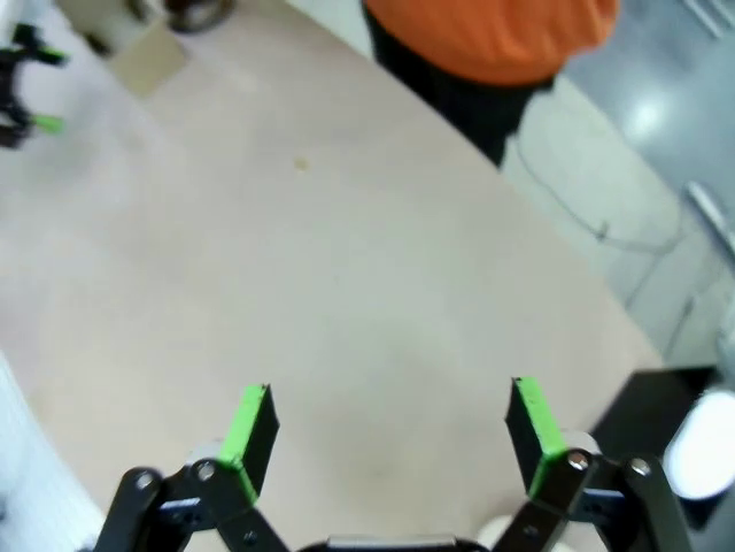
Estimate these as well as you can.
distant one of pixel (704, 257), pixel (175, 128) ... pixel (704, 257)
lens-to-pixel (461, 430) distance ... 39.2 cm
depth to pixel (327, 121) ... 45.0 cm
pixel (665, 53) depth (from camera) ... 159.1 cm
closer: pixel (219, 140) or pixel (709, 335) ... pixel (219, 140)
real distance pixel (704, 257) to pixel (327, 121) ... 174.7 cm
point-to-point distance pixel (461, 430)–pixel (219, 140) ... 41.0 cm
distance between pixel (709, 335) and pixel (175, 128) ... 189.4 cm
